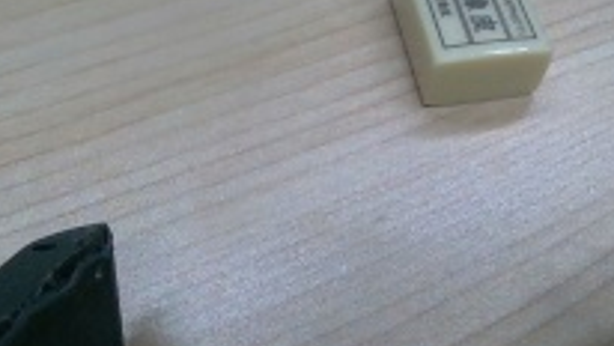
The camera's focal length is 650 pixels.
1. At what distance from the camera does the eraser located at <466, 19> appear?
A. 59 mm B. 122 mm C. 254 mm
B
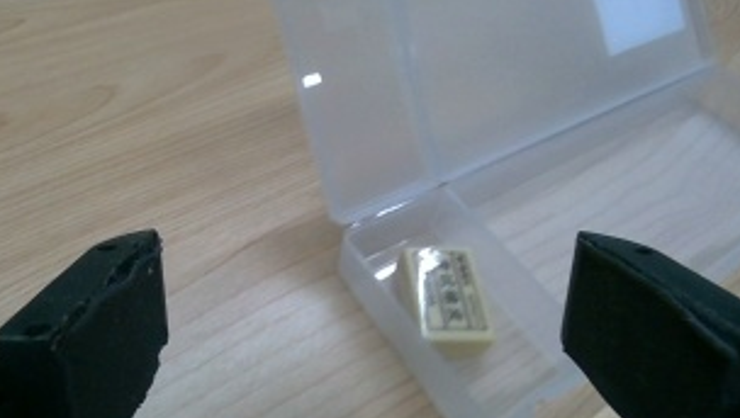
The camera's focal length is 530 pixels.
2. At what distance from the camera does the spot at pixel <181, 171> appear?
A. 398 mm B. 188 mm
B
